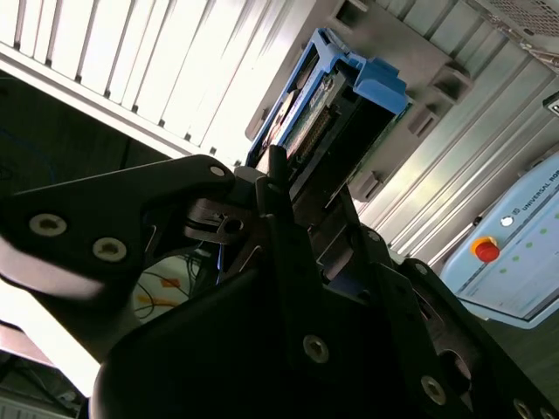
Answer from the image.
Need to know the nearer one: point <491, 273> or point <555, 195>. point <555, 195>
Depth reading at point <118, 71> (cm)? 45
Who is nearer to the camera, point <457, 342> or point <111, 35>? point <457, 342>
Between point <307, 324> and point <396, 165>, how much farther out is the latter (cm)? 41
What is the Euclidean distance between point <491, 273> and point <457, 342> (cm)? 52
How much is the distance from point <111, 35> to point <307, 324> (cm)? 48
